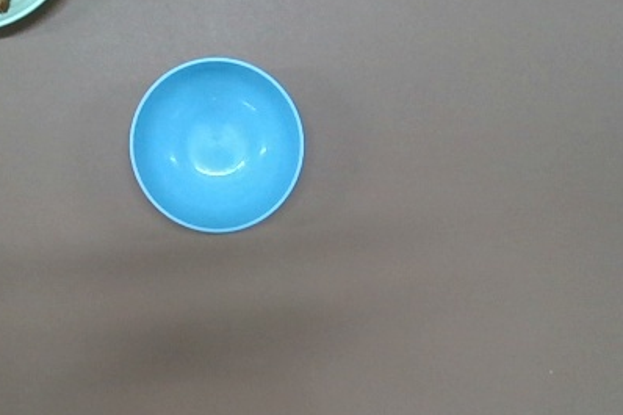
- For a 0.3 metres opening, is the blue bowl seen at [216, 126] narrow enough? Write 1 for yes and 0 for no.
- 1
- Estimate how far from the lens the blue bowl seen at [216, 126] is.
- 0.500 metres.
